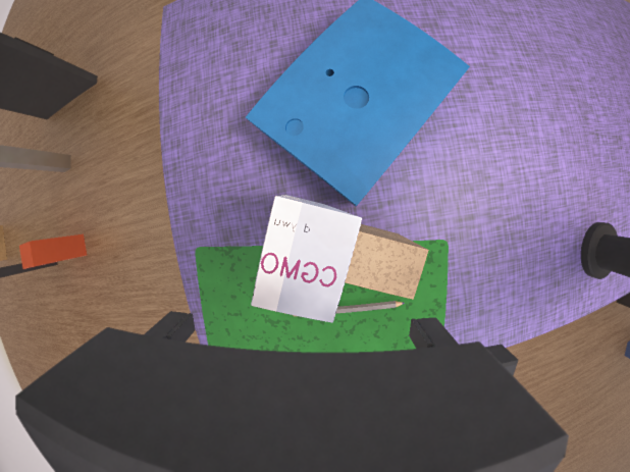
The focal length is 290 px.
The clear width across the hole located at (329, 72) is 0.3 inches.
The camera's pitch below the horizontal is 81 deg.
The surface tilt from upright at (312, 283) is 79 deg.
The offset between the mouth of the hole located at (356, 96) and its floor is 0.2 inches.
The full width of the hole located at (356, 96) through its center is 1.0 inches.
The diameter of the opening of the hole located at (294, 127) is 0.7 inches.
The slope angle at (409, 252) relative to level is 1 deg.
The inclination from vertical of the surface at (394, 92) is 90 deg.
